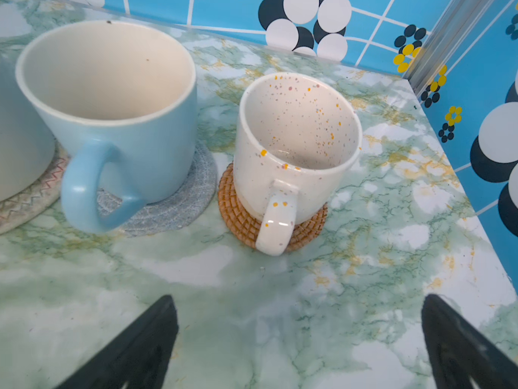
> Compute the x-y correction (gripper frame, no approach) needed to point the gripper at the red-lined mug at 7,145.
Move 180mm left and 27mm up.
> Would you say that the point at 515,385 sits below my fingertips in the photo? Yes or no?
Yes.
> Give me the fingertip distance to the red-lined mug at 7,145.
Close to 200mm.
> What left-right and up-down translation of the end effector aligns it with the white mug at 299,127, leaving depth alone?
Slide 6mm right and 11mm up.
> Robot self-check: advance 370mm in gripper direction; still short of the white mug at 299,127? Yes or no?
No
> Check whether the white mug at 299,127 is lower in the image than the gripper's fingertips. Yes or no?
No.
